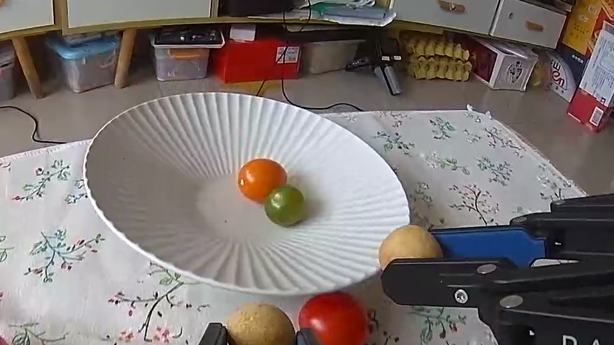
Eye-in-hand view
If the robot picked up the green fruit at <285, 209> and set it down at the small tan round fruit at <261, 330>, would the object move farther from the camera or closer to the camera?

Closer

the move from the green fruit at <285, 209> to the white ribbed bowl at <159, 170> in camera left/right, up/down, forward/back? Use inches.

3.3 inches left, 1.1 inches up and 0.4 inches forward

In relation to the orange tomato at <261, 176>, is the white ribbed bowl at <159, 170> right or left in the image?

Left

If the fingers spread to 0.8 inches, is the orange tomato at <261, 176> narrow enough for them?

No

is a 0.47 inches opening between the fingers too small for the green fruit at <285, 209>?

Yes

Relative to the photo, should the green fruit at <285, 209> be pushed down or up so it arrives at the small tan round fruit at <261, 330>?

Down

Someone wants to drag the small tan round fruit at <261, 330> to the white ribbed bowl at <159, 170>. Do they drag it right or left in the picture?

Left

